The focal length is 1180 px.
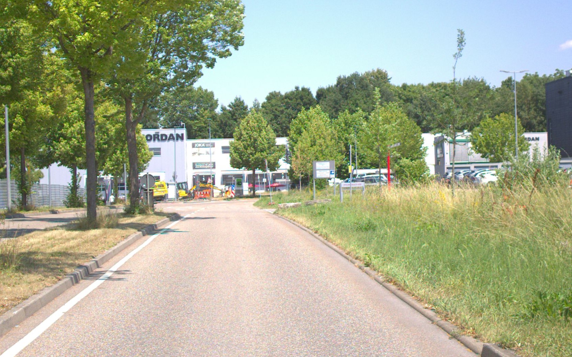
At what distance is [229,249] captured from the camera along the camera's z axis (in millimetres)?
22422

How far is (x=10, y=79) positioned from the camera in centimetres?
4334

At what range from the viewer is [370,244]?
66.0 feet

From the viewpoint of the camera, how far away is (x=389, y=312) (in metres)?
12.3

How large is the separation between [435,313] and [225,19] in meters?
29.7

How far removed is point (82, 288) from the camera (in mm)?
15117

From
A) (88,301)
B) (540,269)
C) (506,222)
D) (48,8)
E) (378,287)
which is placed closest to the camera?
(540,269)

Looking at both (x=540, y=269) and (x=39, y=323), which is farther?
(x=540, y=269)

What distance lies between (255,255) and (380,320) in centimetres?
925

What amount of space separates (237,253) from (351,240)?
252 centimetres

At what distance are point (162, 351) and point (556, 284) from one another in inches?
162

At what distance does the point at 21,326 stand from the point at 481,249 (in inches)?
272

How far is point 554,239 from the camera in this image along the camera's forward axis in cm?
1561

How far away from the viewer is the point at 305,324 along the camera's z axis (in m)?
11.4

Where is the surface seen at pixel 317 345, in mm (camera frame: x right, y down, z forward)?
(265, 1396, 9953)

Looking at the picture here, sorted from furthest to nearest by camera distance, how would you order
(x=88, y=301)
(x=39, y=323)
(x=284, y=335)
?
(x=88, y=301) > (x=39, y=323) > (x=284, y=335)

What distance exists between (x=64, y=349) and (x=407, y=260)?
7.65 m

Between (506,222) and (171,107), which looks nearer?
(506,222)

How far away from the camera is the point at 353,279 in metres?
15.9

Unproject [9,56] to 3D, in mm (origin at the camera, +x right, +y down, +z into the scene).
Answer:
(-9955, -4358, 42423)

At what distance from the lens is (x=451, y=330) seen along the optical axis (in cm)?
1079

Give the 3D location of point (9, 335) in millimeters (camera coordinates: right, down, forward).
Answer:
(-2474, 1394, 10564)

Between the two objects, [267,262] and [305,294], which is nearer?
[305,294]
